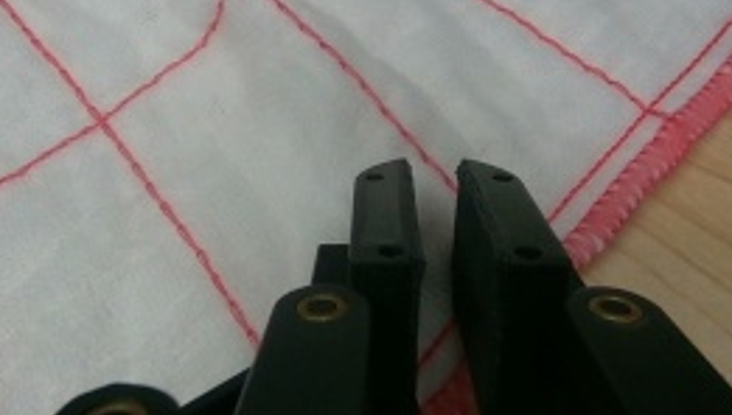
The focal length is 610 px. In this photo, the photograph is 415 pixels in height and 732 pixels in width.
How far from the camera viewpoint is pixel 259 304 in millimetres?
111

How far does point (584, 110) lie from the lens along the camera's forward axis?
12.9 cm

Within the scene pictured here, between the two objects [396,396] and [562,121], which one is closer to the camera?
[396,396]

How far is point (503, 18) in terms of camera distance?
0.14 metres

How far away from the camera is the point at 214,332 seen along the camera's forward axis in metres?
0.11

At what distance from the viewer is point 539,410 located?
0.248 feet

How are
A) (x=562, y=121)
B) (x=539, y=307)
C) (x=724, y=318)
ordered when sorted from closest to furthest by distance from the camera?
(x=539, y=307), (x=724, y=318), (x=562, y=121)

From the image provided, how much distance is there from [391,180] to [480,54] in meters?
0.06

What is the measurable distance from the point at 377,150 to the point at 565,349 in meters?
0.07

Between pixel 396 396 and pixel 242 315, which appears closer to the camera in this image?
pixel 396 396

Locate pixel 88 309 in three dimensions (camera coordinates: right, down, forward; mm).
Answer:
(-50, 18, 111)

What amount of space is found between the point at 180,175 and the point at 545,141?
75 millimetres

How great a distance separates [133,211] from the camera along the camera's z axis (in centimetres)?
12.1

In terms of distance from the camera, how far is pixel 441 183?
0.11 metres

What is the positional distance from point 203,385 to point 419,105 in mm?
70

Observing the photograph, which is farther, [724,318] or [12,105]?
[12,105]

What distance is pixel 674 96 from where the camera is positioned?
131 mm

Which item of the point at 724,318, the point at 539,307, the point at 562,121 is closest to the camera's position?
the point at 539,307

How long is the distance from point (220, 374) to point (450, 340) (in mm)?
40

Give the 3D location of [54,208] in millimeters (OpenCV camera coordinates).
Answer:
(-62, 0, 121)

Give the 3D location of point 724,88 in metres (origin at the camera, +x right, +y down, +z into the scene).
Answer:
(0.079, -0.026, 0.132)

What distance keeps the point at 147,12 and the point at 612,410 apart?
0.13m

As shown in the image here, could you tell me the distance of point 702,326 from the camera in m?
0.11
